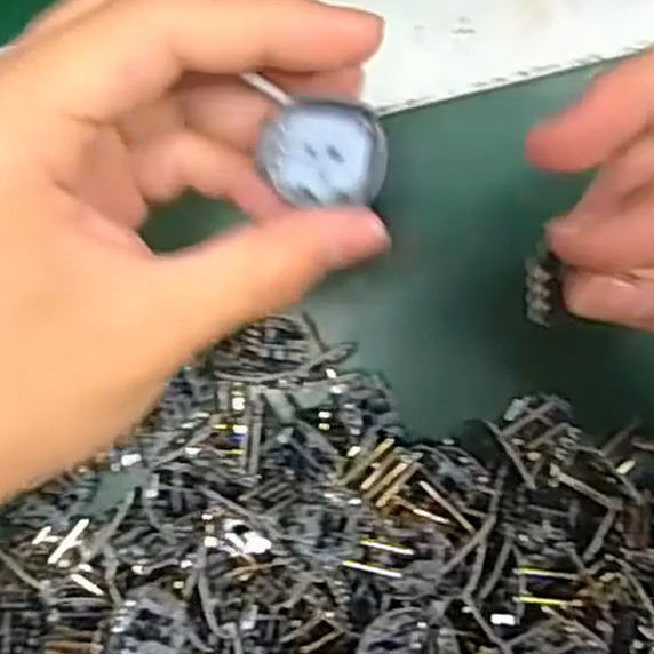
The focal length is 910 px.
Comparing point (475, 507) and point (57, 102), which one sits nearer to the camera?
point (57, 102)

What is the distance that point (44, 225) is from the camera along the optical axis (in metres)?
0.168

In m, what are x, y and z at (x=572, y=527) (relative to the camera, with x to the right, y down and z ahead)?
(0.076, 0.062, 0.283)

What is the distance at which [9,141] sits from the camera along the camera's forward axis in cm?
16.2

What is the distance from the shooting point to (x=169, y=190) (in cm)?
21.9

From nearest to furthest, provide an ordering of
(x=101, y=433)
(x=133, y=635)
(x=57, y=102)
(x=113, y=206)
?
(x=57, y=102)
(x=101, y=433)
(x=113, y=206)
(x=133, y=635)

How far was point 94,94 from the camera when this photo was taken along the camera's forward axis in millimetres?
167

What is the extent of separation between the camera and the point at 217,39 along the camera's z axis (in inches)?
6.76

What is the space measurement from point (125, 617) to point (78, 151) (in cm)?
15.3

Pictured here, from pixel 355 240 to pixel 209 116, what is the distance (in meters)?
0.047

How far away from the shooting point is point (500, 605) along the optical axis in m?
0.279

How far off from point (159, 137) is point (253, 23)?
0.157ft

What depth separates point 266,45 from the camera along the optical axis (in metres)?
0.175

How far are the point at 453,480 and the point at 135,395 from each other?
116 millimetres

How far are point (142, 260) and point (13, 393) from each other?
37 millimetres

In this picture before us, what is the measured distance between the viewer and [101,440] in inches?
7.70

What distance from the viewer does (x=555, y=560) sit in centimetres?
27.8

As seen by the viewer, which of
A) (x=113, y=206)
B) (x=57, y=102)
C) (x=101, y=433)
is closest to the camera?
(x=57, y=102)

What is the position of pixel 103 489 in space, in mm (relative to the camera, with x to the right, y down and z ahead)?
(-72, 53, 293)

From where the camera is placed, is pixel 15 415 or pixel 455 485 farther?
pixel 455 485

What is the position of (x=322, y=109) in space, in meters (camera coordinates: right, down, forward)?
(-0.001, -0.048, 0.202)
